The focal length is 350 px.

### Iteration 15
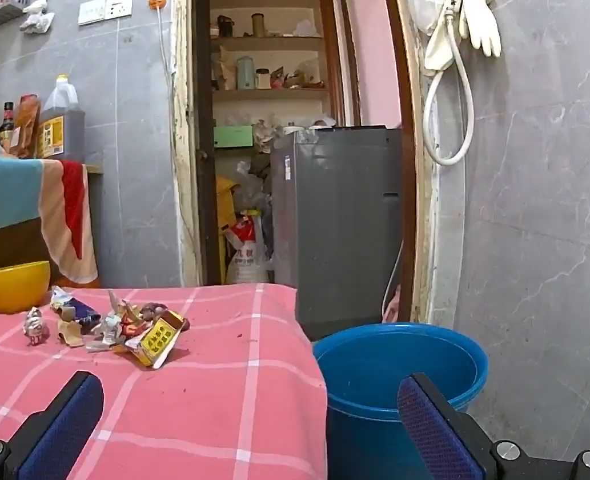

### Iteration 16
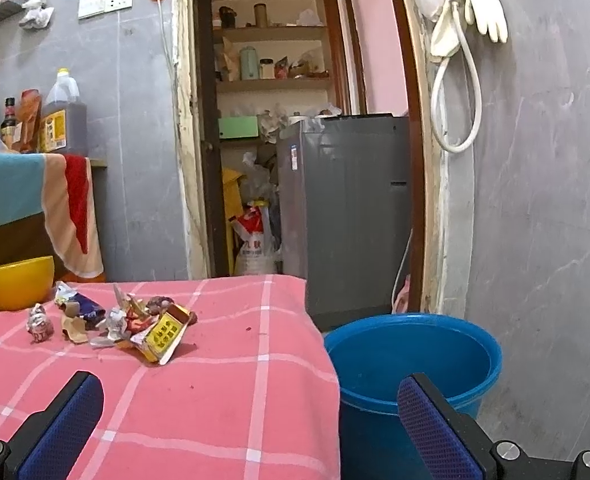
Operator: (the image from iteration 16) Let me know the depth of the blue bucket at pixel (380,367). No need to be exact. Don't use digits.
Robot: Fifty-four centimetres

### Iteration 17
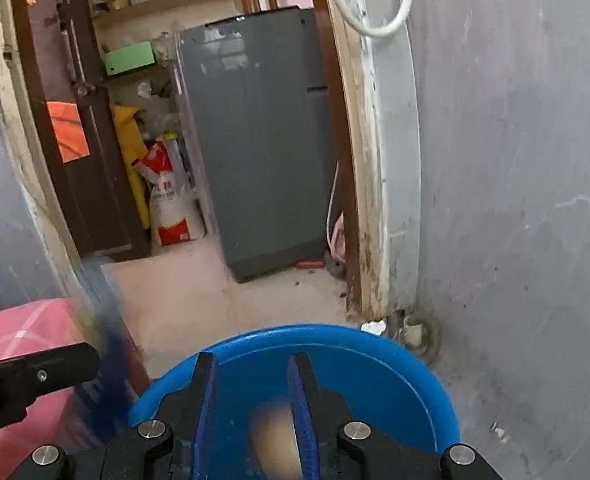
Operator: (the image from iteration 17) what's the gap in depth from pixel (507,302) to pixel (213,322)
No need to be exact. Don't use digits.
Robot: Forty-five centimetres
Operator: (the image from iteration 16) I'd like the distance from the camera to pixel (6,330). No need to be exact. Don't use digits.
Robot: Thirty centimetres
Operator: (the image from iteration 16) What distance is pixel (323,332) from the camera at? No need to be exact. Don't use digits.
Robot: One hundred thirty-five centimetres
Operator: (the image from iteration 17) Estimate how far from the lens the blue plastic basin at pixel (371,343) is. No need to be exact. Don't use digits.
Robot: Twenty-eight centimetres
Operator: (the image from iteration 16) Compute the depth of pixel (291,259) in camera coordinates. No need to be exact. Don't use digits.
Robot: One hundred fifty-four centimetres
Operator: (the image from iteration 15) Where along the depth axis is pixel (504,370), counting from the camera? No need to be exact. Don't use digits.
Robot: Seventy-four centimetres
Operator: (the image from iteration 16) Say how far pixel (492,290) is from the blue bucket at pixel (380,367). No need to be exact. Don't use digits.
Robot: Fifty-two centimetres
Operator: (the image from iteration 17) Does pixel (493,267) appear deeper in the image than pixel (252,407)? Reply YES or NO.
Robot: YES
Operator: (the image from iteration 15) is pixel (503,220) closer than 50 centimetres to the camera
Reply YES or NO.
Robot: NO
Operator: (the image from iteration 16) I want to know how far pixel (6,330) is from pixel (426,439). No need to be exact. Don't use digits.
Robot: Forty-three centimetres
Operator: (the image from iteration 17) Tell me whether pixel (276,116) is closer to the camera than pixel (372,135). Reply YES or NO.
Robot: NO
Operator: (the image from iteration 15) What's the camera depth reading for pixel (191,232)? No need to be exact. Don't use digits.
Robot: Eighty-eight centimetres
